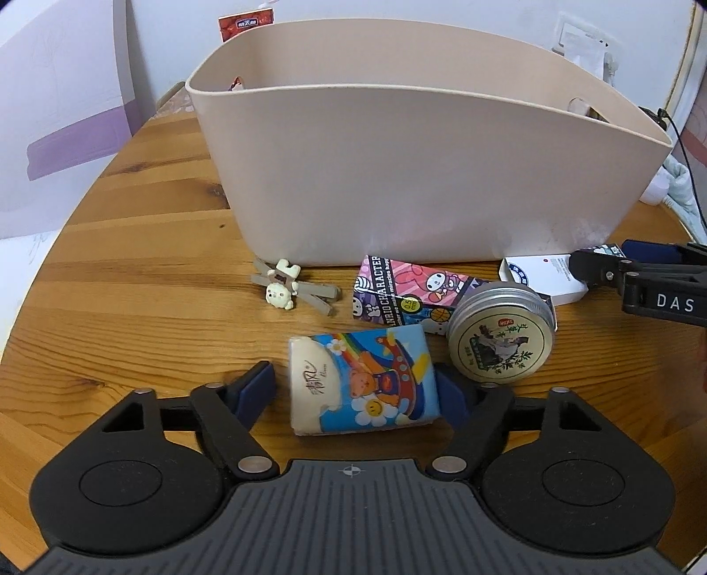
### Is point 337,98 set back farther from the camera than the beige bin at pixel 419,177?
No

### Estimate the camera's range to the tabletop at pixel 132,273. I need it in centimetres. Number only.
20.1

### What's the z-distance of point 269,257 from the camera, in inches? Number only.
7.2

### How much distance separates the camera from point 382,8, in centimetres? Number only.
39.9

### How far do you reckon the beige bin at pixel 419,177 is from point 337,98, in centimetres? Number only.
5.2

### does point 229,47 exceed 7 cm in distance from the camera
Yes

